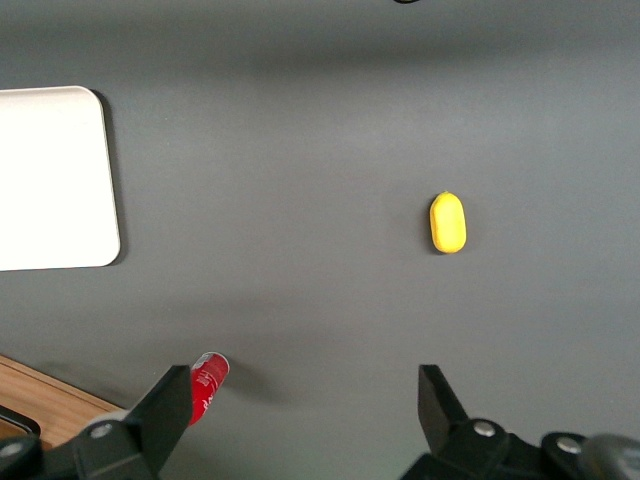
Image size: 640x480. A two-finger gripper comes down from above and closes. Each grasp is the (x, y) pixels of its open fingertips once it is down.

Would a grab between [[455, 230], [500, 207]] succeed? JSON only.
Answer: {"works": false, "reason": "finger_hits_object"}

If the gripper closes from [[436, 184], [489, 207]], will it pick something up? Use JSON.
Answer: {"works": false, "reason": "slips"}

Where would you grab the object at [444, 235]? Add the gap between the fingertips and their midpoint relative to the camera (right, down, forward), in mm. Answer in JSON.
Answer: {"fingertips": [[422, 226], [466, 217]], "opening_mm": 64, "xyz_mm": [172, -27, 554]}

